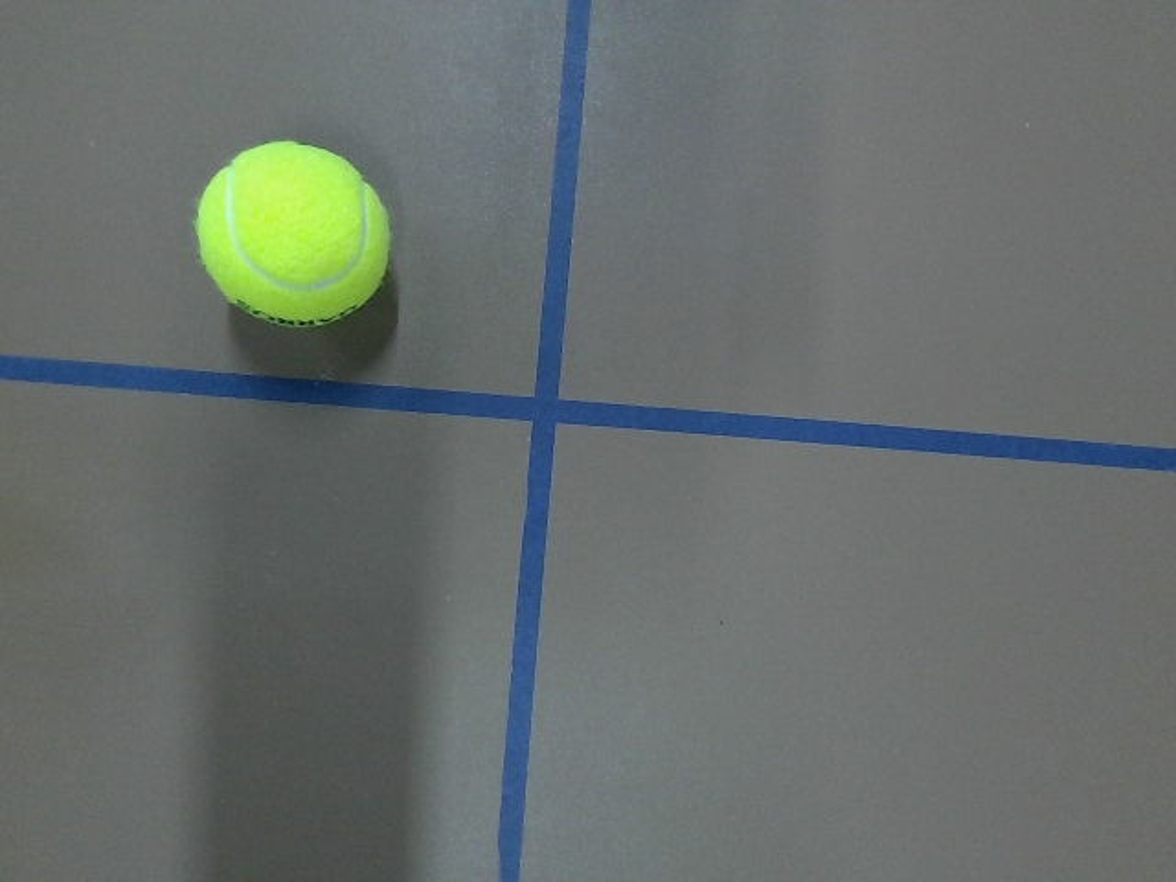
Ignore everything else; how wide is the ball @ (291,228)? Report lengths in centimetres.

Close to 6 centimetres.

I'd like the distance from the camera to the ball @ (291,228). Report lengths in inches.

12 inches or so.

